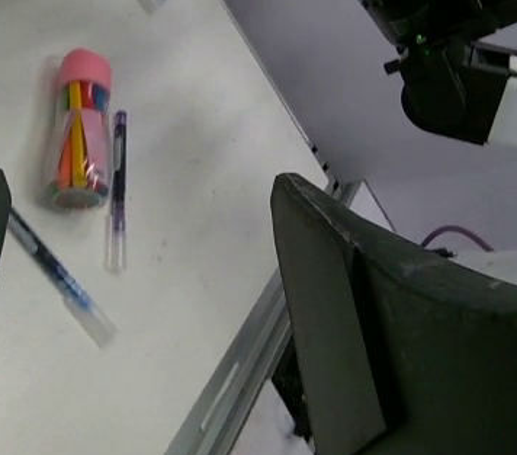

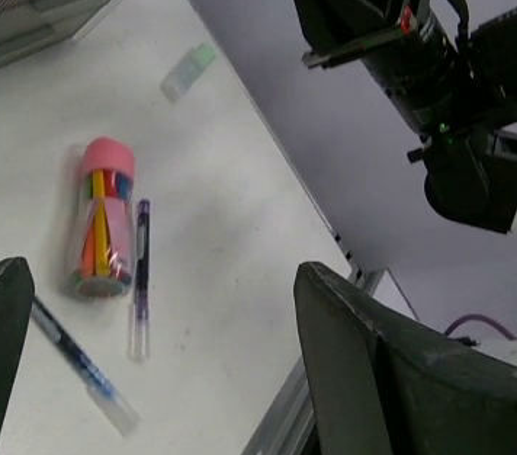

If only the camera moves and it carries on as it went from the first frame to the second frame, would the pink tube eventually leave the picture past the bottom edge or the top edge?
the bottom edge
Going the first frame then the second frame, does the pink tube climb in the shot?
no
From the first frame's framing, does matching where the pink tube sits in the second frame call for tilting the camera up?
yes
